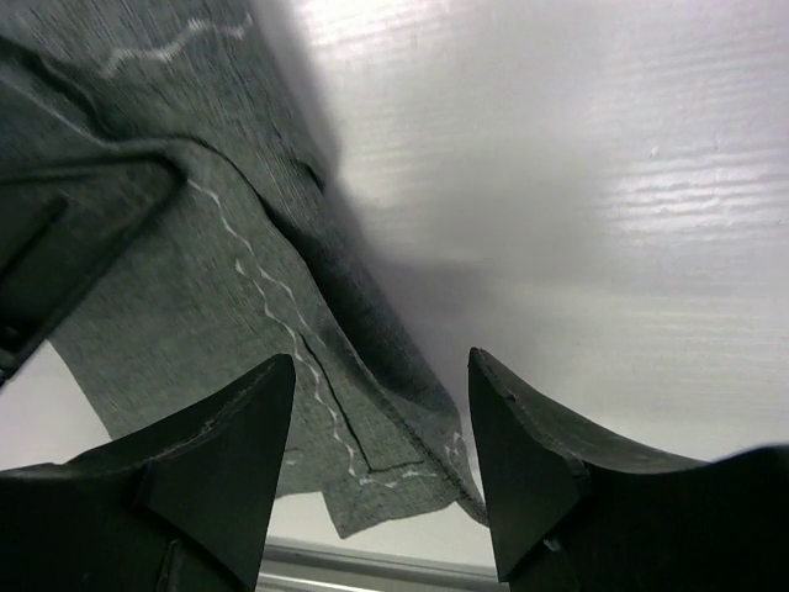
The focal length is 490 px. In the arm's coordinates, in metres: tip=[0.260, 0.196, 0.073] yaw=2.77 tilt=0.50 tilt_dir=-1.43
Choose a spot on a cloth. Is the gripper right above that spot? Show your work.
Cloth: pixel (244, 274)
Spot straight below the gripper: (414, 299)
Error right in the picture ≈ -0.070 m
Error up in the picture ≈ 0.007 m
Picture right, in the arm's axes = (cos(yaw), sin(yaw)) = (cos(2.77), sin(2.77)) = (-0.932, 0.363)
Picture up, in the arm's axes = (-sin(yaw), cos(yaw)) = (-0.363, -0.932)
Move = error right * picture right + error up * picture up = -0.070 * (-0.932, 0.363) + 0.007 * (-0.363, -0.932) = (0.063, -0.032) m
New position = tip + move = (0.260, 0.196) + (0.063, -0.032) = (0.323, 0.164) m
Distance to move = sqrt(0.063^2 + (-0.032)^2) = 0.071 m
Lined up (within 0.02 m)? 0.071 >= 0.02, so no
